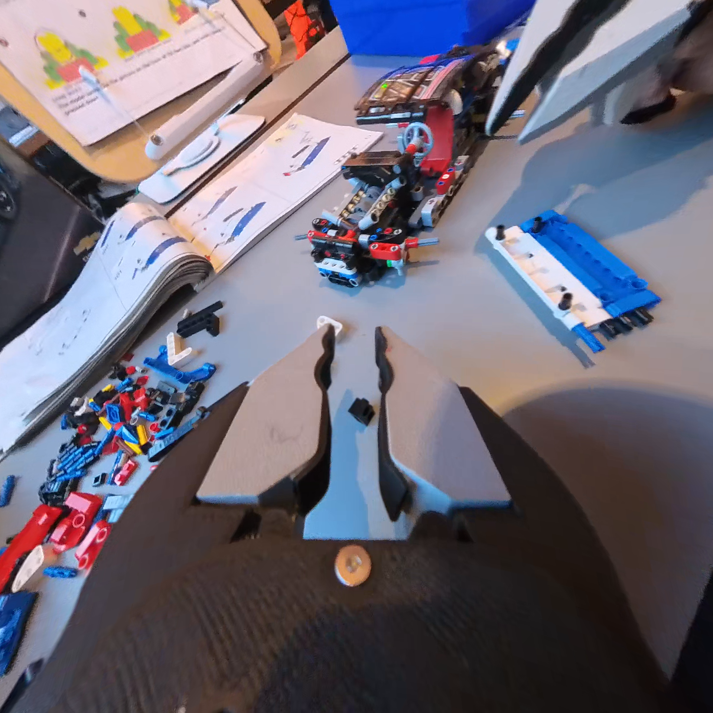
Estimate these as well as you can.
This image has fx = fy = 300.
Prompt: Estimate the distance from the camera to the grey table at (443, 347).
Response: 0.186 m.

Prompt: What depth does the camera see the car at (393, 200) at?
Response: 0.235 m.

Prompt: which of the panel at (571, 270) and the point at (19, 312) does the camera see from farther away
Response: The point at (19, 312).

Prompt: Taking depth into account, what's the distance between the panel at (571, 270) and the car at (393, 200)?
Response: 0.134 m.

Prompt: Could you check which is nearer to the camera, the point at (14, 152) or the point at (692, 143)?
Response: The point at (692, 143).

Prompt: So how far away from us is the point at (482, 290) in this picture?
Response: 0.197 m.

Prompt: Now find how far the grey table at (443, 347) is from the point at (241, 254).
Response: 0.241 m.

